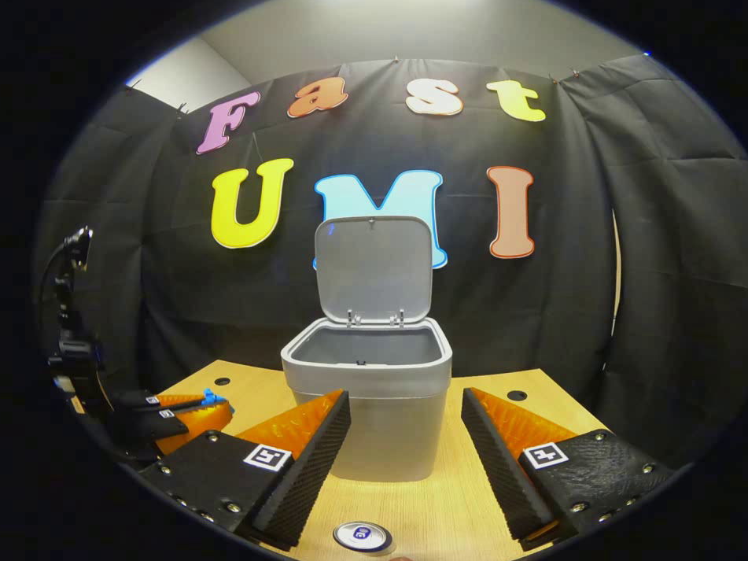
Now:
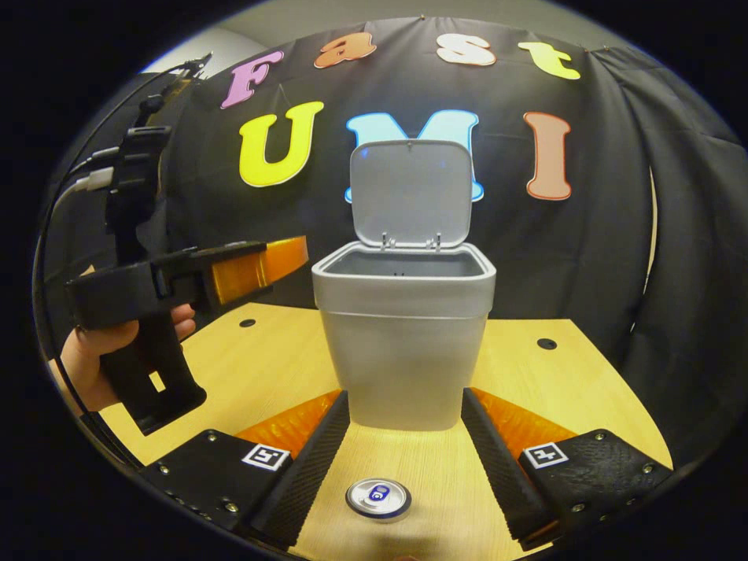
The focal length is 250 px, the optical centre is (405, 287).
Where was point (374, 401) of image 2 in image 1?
[349, 459]
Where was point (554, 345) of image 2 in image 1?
[524, 396]
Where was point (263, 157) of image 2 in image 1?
[234, 217]
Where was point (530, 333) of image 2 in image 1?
[500, 386]
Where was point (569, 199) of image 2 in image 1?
[531, 255]
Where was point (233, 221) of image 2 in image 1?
[206, 278]
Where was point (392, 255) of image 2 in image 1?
[357, 331]
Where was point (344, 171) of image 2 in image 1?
[311, 241]
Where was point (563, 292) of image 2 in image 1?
[531, 344]
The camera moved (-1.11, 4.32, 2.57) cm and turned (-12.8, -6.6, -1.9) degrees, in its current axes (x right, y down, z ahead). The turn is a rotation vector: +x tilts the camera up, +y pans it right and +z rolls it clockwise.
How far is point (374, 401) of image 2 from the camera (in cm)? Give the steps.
Match in image 1: (349, 459)
Lens distortion: too large to triangulate
Depth ~ 28.6 cm
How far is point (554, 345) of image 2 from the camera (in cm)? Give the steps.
Match in image 1: (524, 396)
Lens distortion: too large to triangulate
Depth ~ 53.0 cm
